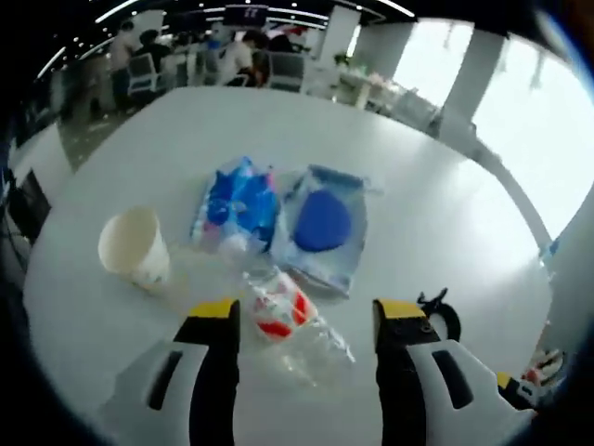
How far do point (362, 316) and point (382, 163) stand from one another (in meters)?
0.384

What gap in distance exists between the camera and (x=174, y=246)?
206 millimetres

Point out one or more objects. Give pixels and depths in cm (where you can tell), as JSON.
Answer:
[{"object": "black cable coil", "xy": [444, 313]}, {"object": "paper cup", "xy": [135, 249]}, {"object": "white table", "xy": [436, 195], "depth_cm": 44.5}, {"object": "crushed clear plastic bottle", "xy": [288, 316]}]

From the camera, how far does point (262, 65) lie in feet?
5.499

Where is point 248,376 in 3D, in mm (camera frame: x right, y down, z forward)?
(-55, 154, 139)

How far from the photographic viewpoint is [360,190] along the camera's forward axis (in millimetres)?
330

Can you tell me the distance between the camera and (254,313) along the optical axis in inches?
5.67

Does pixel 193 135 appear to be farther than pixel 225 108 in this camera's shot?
No

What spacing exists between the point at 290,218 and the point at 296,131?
0.958ft

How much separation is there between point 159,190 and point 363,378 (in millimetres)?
386

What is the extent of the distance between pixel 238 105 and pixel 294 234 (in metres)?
0.505

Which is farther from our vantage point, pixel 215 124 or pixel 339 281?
pixel 215 124

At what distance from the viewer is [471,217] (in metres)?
0.436

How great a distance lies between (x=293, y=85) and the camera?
1.756 m

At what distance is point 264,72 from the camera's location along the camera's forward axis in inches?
68.22

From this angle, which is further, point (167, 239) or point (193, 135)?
point (193, 135)

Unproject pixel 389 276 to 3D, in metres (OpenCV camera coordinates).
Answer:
(0.119, 0.083, 0.252)

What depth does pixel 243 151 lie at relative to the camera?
361 millimetres
